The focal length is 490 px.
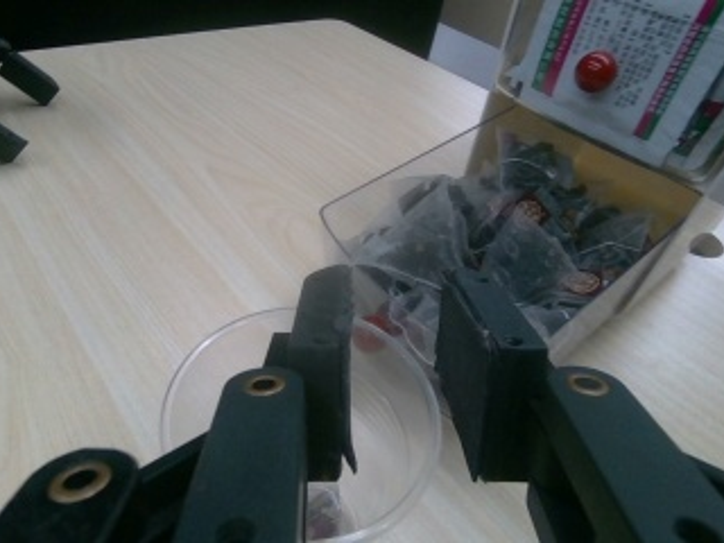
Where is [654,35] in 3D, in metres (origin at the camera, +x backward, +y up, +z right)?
(-0.204, 0.098, 0.121)

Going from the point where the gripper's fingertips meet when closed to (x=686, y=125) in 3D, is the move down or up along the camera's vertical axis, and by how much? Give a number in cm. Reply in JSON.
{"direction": "up", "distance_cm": 6.9}

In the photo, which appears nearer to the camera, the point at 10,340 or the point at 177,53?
the point at 10,340

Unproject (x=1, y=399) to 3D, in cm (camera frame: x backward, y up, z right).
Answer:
(-21.2, -5.7, -16.0)

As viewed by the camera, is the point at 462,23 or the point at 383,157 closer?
the point at 383,157

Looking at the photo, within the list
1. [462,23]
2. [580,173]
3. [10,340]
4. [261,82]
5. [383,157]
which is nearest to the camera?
[10,340]

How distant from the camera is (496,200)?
0.26 metres

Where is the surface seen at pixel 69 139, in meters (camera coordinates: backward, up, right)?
(-0.372, 0.102, -0.227)

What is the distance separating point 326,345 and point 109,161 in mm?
346

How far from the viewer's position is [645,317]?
313mm

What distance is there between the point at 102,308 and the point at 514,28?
26.1 cm

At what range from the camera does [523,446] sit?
3.09 inches

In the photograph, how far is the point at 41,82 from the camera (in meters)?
0.39

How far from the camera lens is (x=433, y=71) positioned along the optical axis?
23.17 inches

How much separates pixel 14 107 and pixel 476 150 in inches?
14.66

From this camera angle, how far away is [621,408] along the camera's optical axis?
2.57 inches

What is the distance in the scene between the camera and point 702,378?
0.28m

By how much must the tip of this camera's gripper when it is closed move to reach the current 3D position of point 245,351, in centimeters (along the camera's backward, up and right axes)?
(-2.1, -1.5, -3.8)

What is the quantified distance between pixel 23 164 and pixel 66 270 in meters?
0.12

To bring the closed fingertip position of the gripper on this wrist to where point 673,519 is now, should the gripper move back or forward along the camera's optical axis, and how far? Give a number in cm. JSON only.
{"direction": "back", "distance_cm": 6.4}

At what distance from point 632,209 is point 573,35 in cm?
9.8

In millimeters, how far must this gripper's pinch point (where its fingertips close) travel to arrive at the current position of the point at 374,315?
121

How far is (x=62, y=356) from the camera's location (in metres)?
0.23

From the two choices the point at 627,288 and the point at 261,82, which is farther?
the point at 261,82

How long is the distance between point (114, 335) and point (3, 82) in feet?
1.07

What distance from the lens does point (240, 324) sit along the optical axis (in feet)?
0.44

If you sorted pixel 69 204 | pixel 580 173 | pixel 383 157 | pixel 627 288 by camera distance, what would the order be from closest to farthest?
pixel 627 288 → pixel 580 173 → pixel 69 204 → pixel 383 157
